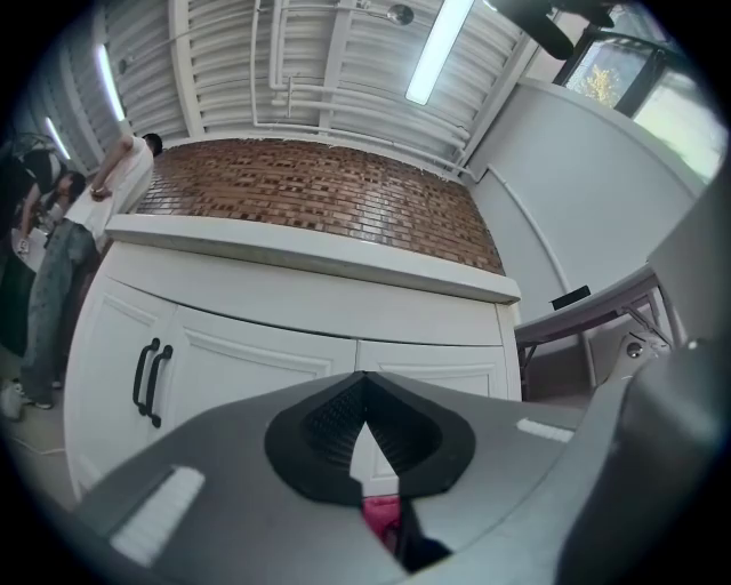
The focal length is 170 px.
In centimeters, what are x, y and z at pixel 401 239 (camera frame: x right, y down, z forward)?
(21.6, -30.8, 102.4)

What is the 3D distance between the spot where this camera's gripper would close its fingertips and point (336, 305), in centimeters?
14.7

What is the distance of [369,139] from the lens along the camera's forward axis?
140.9 cm

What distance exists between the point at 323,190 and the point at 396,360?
45.71 inches

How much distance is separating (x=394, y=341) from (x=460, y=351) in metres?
0.118

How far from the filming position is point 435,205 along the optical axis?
130.6cm

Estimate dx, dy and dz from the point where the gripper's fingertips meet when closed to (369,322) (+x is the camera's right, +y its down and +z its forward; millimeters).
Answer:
(-3, -5, 135)

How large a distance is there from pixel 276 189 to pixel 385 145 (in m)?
1.258

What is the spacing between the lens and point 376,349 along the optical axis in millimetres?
229

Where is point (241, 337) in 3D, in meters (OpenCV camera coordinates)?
(-0.164, 0.063, 0.193)

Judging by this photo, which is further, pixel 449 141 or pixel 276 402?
pixel 449 141

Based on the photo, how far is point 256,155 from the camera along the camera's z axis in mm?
1068

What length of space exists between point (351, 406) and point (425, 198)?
1.564 meters

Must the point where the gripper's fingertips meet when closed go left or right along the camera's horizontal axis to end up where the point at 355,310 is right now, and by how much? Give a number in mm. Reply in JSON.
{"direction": "left", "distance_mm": 23}

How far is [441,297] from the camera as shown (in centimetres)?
29.5

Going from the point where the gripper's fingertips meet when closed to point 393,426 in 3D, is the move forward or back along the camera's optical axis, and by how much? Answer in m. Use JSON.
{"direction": "back", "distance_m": 0.033}

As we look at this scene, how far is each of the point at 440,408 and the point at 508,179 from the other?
6.425 feet

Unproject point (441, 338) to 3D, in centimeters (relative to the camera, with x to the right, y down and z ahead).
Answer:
(12.1, 8.0, 25.9)

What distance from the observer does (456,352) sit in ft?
0.823

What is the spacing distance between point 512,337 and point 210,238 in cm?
57.5

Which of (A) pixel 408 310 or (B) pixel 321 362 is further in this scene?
(A) pixel 408 310

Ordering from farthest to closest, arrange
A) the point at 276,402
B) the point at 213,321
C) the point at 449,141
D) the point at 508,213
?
the point at 449,141 > the point at 508,213 > the point at 213,321 > the point at 276,402

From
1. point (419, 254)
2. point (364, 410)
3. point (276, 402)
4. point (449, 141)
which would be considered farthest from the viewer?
point (449, 141)

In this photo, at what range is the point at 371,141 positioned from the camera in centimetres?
142.9

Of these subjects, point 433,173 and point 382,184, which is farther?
point 433,173

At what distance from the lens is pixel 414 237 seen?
106.2 cm

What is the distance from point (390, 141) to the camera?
1.447 metres
